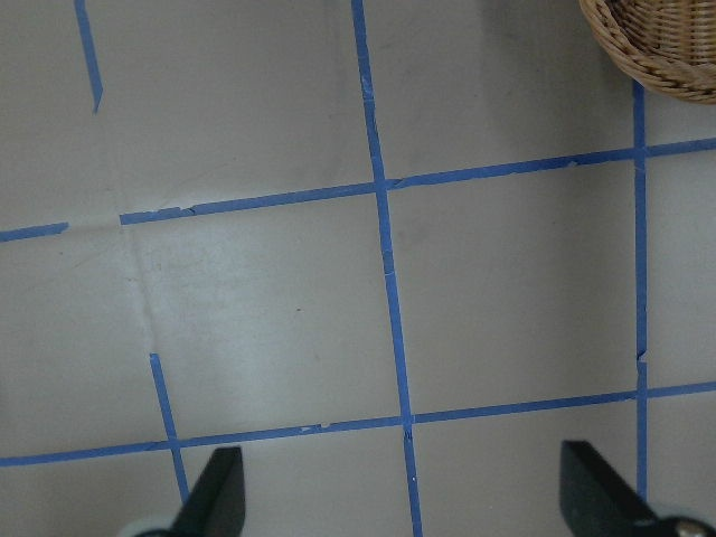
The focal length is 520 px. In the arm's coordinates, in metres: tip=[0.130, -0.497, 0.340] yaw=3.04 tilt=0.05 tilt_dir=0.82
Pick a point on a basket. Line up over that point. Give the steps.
Basket: at (660, 41)
Where the gripper would land: (383, 275)
Offset right in the picture ≈ 0.236 m
Offset up in the picture ≈ 0.200 m
Picture right, in the arm's axes = (cos(yaw), sin(yaw)) = (cos(3.04), sin(3.04)) = (-0.995, 0.101)
Picture up, in the arm's axes = (-sin(yaw), cos(yaw)) = (-0.101, -0.995)
Move = offset right × picture right + offset up × picture up = 0.236 × (-0.995, 0.101) + 0.200 × (-0.101, -0.995) = (-0.255, -0.175) m
Target = tip + move = (0.130, -0.497) + (-0.255, -0.175) = (-0.125, -0.672) m
Distance to move = √((-0.255)² + (-0.175)²) = 0.309 m
Lined up before moving (within 0.02 m)? 0.309 ≥ 0.02, so no
